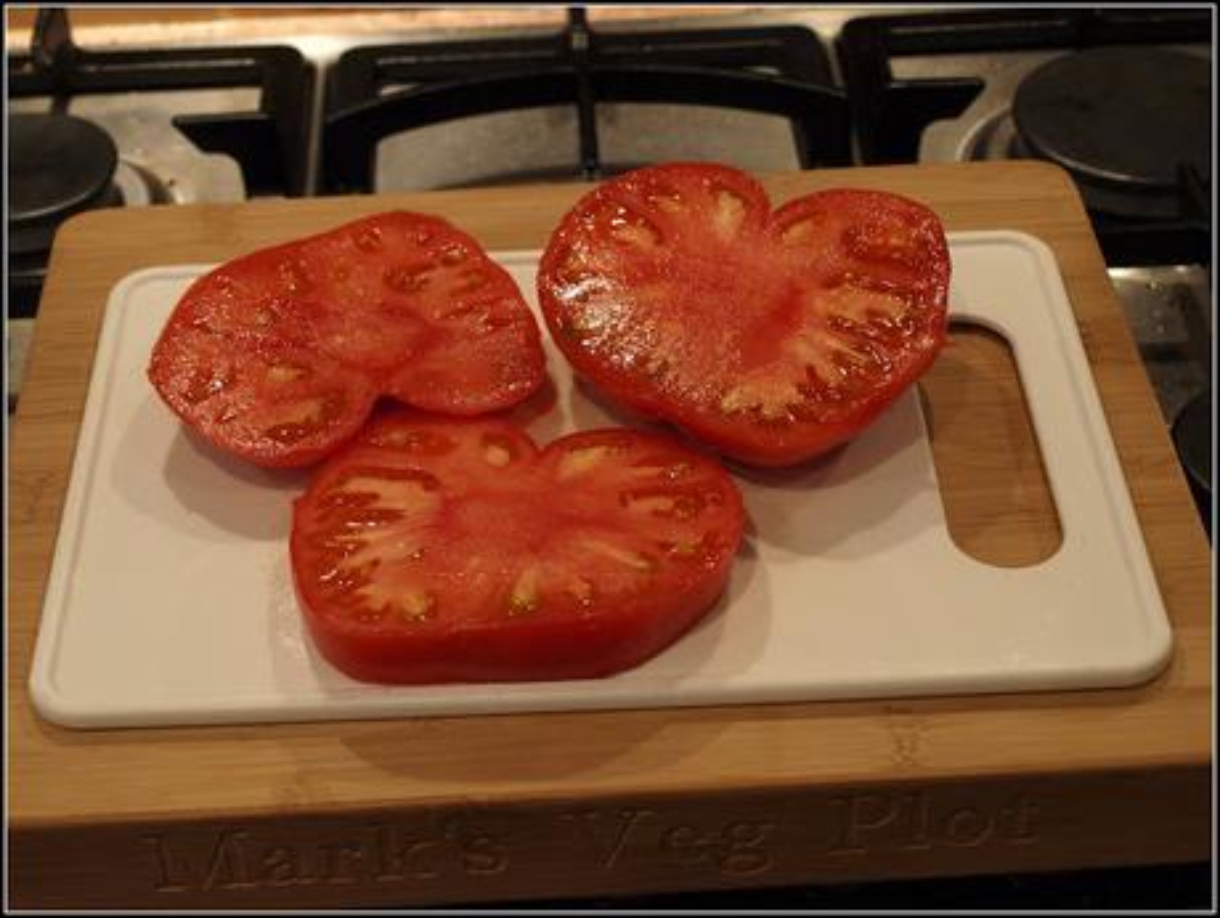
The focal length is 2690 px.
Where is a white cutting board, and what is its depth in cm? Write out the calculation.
Position in the image: (778, 614)
Endpoints: (54, 574), (1136, 534)
Size in the image = √((1136 − 54)² + (574 − 534)²) = 1083 px
Real size ≈ 28.8 cm
Distance from the camera = focal length × real size / size in the image = 2690 × 28.8 / 1083 = 71.5 cm
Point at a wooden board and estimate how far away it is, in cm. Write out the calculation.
Position in the image: (624, 757)
Endpoints: (9, 704), (1208, 630)
Size in the image = √((1208 − 9)² + (704 − 630)²) = 1201 px
Real size ≈ 31.1 cm
Distance from the camera = focal length × real size / size in the image = 2690 × 31.1 / 1201 = 69.7 cm
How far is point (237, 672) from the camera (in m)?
0.699
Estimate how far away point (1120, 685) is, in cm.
70.0
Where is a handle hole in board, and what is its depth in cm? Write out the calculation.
Position in the image: (987, 452)
Endpoints: (956, 322), (1017, 566)
Size in the image = √((1017 − 956)² + (566 − 322)²) = 252 px
Real size ≈ 7.1 cm
Distance from the camera = focal length × real size / size in the image = 2690 × 7.1 / 252 = 75.8 cm
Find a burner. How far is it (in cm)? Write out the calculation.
Position in the image: (1120, 123)
Endpoints: (1014, 102), (1208, 141)
Size in the image = √((1208 − 1014)² + (141 − 102)²) = 198 px
Real size ≈ 6.6 cm
Distance from the camera = focal length × real size / size in the image = 2690 × 6.6 / 198 = 89.7 cm
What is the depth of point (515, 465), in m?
0.725
